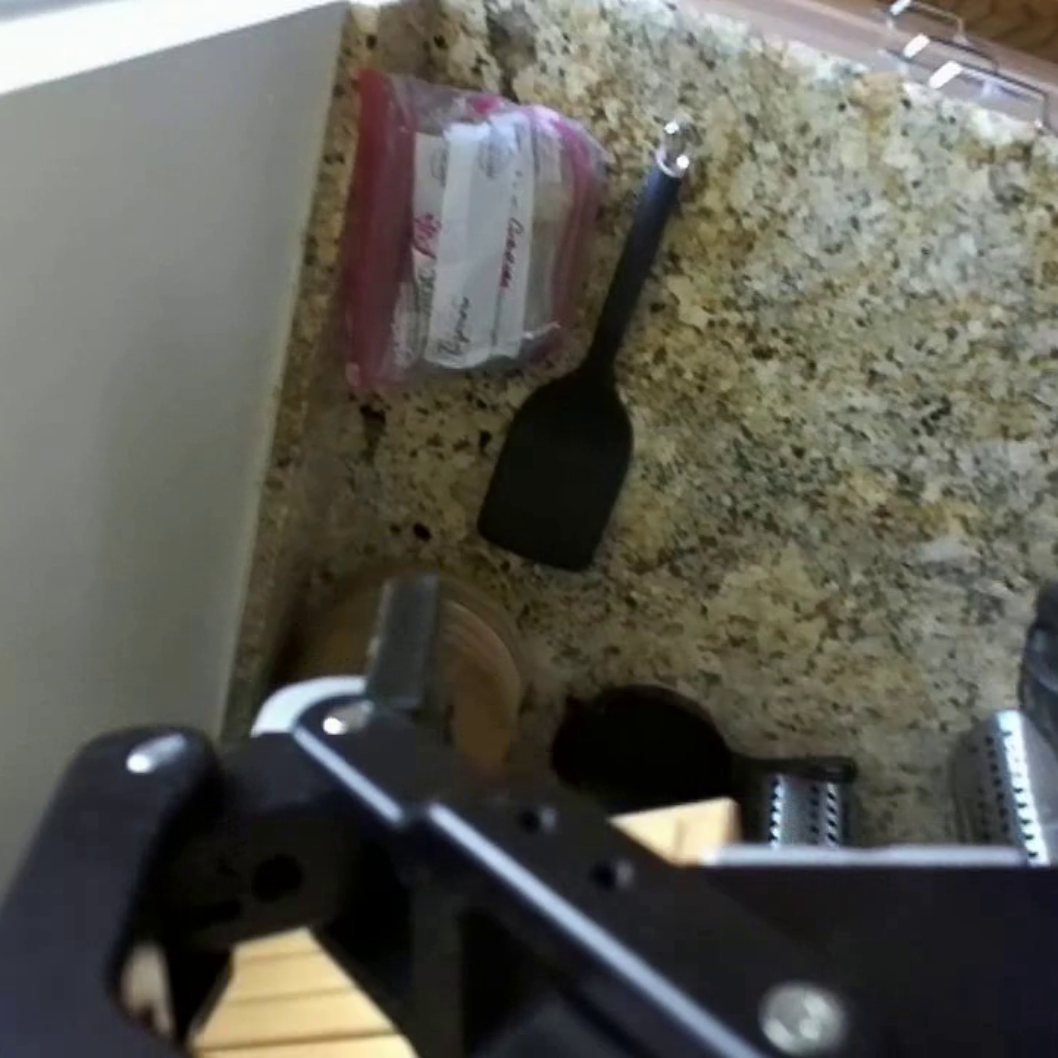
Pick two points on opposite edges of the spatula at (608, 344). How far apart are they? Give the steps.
Real size ≈ 35.2 cm
Edge pixels: (525, 557), (693, 130)
Apparent size = √((693 - 525)² + (557 - 130)²) = 459 px
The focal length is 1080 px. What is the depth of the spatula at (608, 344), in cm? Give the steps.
Depth = focal length · real size / apparent size = 1080 · 35.2 / 459 = 82.8 cm
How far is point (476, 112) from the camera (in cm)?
66.5
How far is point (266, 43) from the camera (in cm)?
53.7
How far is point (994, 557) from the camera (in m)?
0.79
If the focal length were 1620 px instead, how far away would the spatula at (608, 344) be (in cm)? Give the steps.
Depth = focal length · real size / apparent size = 1620 · 35.2 / 459 = 124.2 cm
